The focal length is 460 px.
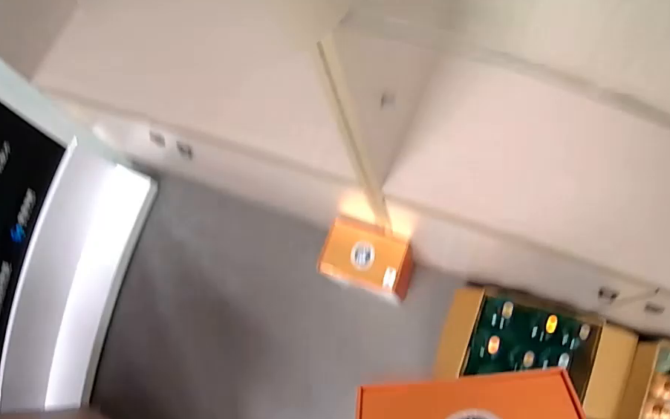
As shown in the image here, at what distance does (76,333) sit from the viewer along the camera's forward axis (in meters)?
1.368

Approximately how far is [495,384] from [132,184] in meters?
1.482

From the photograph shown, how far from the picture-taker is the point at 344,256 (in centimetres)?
98.9

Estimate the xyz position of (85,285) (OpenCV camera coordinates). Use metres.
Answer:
(-0.887, 0.233, 1.409)

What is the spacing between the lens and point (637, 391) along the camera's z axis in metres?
0.901

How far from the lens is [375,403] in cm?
33.0

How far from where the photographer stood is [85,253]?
144.8cm

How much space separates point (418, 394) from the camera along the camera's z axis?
0.329 meters

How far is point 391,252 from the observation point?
981 millimetres

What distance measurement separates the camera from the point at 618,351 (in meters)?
0.938

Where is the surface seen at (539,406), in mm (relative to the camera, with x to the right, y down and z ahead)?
(145, 146, 290)

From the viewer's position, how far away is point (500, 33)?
71.6 centimetres

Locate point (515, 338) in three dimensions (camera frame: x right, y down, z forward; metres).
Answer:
(0.423, 0.310, 1.000)
